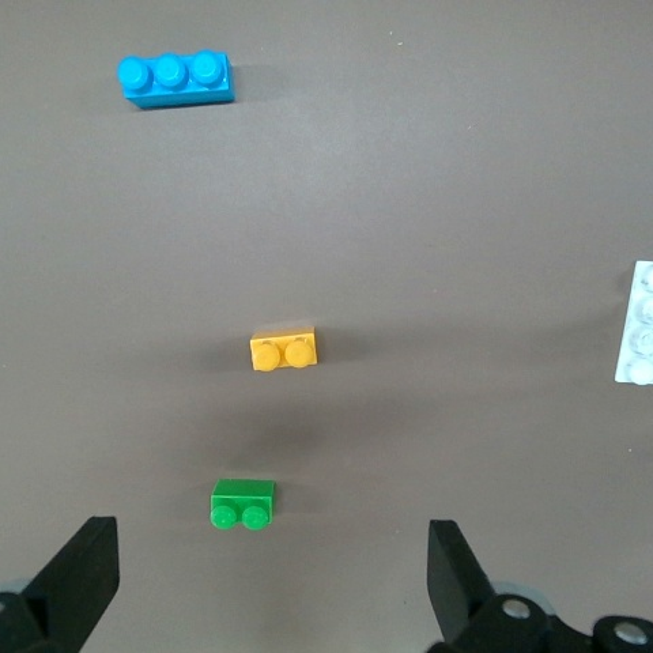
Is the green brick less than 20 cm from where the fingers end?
No
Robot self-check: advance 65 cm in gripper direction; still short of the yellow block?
No
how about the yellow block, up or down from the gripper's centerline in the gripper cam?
up
